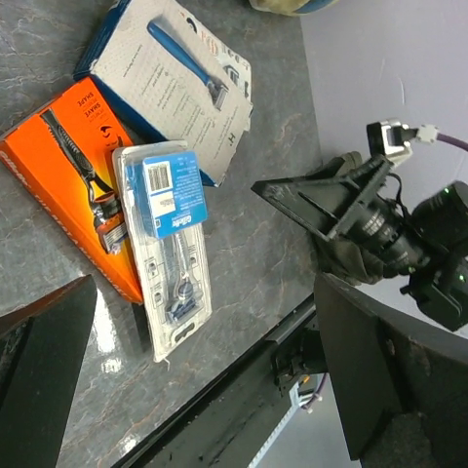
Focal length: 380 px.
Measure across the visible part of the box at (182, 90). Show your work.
True span ≈ 18.8 cm
Edge pixels: (104, 20), (238, 140)
Span in the image = sqrt((238 - 104)^2 + (140 - 20)^2) = 180 px
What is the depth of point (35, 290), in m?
0.287
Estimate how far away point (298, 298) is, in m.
0.662
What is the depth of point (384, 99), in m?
0.757
